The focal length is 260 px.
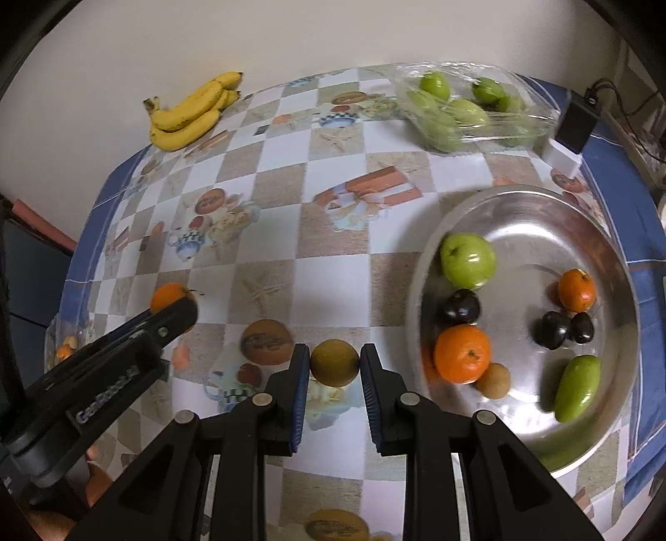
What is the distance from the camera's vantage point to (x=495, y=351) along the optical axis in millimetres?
160

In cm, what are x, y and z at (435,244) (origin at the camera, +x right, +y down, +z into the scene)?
(7.2, -2.9, 16.6)

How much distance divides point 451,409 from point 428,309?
7.2 cm

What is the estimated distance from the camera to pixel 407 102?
0.216 metres

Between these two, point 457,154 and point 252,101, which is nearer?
point 457,154

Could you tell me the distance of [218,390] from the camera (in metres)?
0.203

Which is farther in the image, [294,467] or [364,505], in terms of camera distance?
[294,467]

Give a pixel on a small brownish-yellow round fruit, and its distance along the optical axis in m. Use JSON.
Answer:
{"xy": [334, 362], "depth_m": 0.118}

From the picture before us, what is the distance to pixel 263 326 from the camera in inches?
8.43

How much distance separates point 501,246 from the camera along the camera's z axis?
0.591 ft

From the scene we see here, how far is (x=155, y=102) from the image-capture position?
318 mm

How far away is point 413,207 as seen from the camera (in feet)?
0.704

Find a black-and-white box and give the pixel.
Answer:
(572, 129)

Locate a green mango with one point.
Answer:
(579, 387)

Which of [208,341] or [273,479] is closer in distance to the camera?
[273,479]

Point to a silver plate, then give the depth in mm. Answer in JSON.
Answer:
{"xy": [541, 216], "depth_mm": 164}

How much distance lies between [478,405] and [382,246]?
0.149m

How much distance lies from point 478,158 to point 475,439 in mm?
266

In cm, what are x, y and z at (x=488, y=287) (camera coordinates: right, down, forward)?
(12.4, 0.1, 17.5)

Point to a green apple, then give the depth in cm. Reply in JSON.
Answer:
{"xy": [468, 260], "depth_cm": 14.6}

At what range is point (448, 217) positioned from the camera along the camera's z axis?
0.557ft

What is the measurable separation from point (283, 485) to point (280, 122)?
1.405ft
